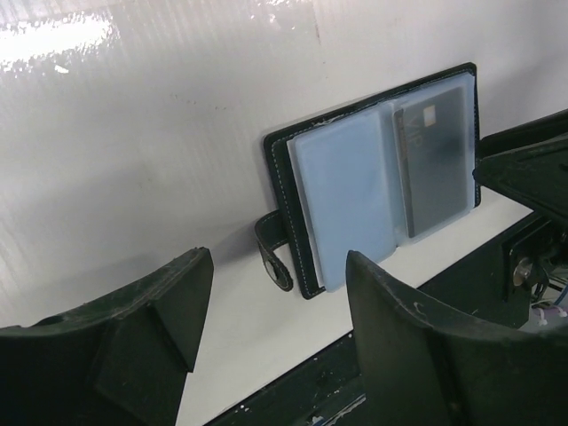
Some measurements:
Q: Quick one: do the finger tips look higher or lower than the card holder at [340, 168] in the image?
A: lower
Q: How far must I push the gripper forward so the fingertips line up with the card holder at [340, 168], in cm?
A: about 6 cm
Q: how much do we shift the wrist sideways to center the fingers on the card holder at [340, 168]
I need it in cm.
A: right: 3 cm
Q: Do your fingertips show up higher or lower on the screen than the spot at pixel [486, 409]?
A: higher
